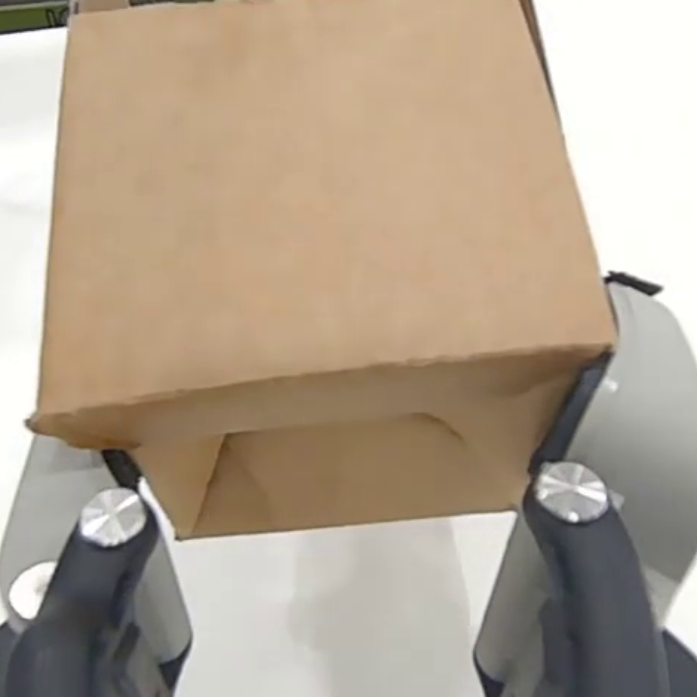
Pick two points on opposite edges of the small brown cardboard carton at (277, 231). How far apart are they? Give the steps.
Real size ≈ 7.3 cm
Edge pixels: (48, 265), (576, 189)
Size in the image = √((576 - 48)² + (265 - 189)²) = 533 px
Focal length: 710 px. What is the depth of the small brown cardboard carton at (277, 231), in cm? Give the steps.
Distance = focal length · real size / size in the image = 710 · 7.3 / 533 = 9.7 cm
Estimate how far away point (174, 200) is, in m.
0.100
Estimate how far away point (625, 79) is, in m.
0.417
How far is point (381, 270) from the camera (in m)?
0.092
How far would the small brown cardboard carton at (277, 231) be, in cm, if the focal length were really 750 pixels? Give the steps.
Distance = focal length · real size / size in the image = 750 · 7.3 / 533 = 10.3 cm
